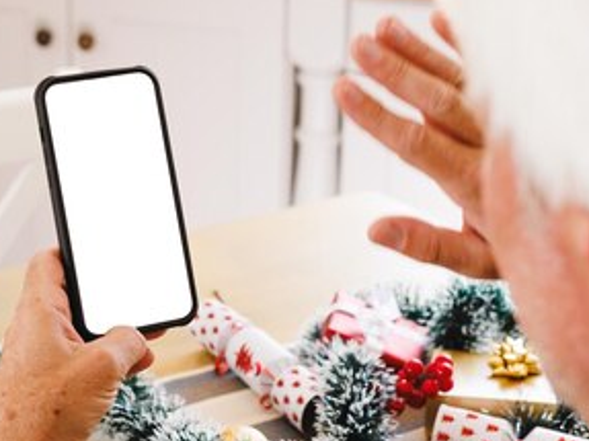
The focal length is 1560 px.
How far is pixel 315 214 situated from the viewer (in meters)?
1.58

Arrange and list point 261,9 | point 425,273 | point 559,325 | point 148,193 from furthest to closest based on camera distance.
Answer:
point 261,9
point 425,273
point 148,193
point 559,325

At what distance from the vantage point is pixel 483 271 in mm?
1060

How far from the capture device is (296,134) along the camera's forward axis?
247cm

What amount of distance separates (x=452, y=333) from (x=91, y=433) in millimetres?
364

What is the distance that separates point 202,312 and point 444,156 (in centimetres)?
36

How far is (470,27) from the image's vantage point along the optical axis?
65cm

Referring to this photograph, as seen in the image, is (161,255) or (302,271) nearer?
(161,255)

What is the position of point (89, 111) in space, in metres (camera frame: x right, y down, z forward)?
(-0.14, -0.07, 1.06)

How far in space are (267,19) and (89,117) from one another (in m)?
1.36

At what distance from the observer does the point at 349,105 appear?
0.96m

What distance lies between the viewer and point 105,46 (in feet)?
8.19

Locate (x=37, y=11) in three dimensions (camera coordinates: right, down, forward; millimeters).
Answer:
(-418, -341, 2516)

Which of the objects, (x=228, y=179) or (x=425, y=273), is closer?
(x=425, y=273)

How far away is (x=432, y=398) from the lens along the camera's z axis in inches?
44.2

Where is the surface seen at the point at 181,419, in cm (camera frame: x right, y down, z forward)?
(-8, 14, 109)

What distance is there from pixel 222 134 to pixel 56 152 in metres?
1.48

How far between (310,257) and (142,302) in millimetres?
424

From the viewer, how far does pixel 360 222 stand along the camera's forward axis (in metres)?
1.56

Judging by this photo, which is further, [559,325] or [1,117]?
[1,117]

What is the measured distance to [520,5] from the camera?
24.2 inches

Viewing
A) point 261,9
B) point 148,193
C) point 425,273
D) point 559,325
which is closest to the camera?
point 559,325

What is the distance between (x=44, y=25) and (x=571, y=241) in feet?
6.52
